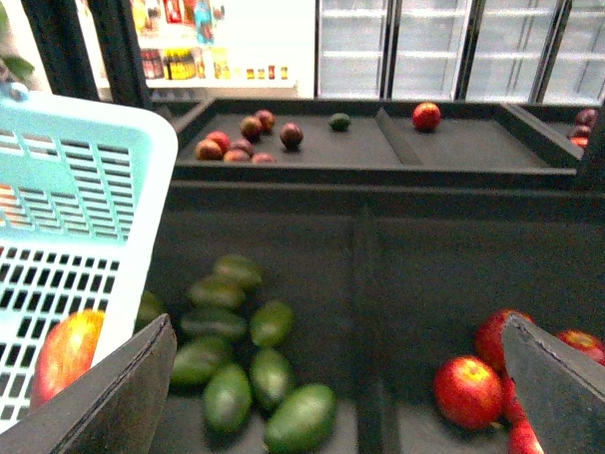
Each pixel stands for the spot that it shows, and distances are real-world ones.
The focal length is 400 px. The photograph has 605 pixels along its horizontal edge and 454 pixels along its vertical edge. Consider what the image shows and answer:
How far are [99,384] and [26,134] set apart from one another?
1.109ft

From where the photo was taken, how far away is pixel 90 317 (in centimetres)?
34.2

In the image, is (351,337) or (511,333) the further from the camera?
(351,337)

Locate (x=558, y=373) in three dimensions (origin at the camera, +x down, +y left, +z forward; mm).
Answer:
(30, -52, 80)

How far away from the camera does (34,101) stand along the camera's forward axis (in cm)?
31.1

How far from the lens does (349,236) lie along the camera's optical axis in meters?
0.853

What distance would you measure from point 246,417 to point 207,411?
51 mm

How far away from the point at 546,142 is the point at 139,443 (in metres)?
1.194

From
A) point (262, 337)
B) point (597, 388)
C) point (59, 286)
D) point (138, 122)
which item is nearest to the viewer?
point (597, 388)

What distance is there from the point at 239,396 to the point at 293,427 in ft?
0.251

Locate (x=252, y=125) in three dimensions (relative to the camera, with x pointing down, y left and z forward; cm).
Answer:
(-26.8, 13.3, 105.2)

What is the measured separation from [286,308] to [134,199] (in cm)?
30.5

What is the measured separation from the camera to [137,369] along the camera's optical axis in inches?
3.14

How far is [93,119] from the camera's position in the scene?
31.7cm

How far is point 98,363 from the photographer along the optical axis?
7.9 cm

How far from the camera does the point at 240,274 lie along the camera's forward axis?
0.616 meters

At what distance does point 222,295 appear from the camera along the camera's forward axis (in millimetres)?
555

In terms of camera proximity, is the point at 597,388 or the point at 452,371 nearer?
the point at 597,388

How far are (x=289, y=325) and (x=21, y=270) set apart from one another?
0.350 metres

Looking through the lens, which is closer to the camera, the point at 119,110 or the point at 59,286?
the point at 119,110

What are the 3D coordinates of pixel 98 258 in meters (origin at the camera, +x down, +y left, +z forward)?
(0.037, 0.235, 0.451)

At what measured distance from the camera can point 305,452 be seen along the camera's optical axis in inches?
18.21

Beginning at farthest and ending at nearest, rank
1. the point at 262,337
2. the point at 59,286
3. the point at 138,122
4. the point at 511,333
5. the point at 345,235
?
the point at 345,235 > the point at 262,337 > the point at 59,286 > the point at 138,122 > the point at 511,333
